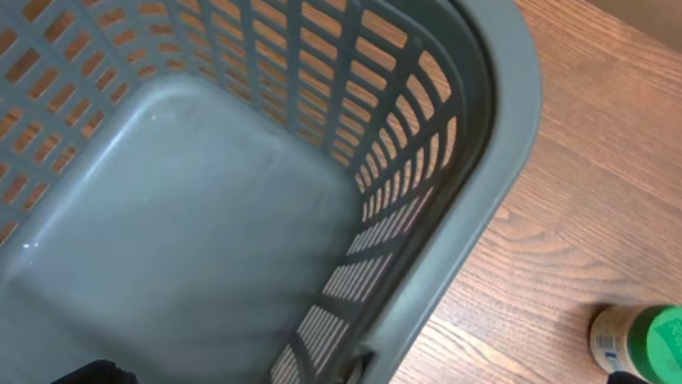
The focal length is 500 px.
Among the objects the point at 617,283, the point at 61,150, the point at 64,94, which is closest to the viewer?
the point at 64,94

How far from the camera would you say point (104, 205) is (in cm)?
42.4

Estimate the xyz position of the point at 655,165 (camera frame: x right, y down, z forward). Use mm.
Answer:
(322, -27, 493)

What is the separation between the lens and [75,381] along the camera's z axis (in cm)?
8.1

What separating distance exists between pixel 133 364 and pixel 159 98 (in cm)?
22.5

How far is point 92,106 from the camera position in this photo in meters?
0.402

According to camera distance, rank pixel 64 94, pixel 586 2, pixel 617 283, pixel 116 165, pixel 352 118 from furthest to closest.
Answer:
pixel 586 2 → pixel 617 283 → pixel 116 165 → pixel 64 94 → pixel 352 118

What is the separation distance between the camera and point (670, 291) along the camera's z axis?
1.521 feet

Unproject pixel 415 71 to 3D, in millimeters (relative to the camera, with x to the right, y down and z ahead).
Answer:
(37, -60, 251)

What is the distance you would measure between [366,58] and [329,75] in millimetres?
49

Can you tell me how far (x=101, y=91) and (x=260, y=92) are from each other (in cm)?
12.4

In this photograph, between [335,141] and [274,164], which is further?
[274,164]

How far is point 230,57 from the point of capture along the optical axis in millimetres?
377

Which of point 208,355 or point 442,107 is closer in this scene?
point 442,107

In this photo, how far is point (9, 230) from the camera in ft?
1.289

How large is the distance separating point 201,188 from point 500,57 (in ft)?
1.007

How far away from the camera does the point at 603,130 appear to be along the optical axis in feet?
1.637

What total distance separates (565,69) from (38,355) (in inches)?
21.73

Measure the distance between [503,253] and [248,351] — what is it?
249 mm

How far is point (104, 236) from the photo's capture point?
0.419m

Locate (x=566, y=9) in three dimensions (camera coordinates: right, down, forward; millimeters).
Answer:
(242, -195, 529)

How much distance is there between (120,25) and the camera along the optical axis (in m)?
0.363

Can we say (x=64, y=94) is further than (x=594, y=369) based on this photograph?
No
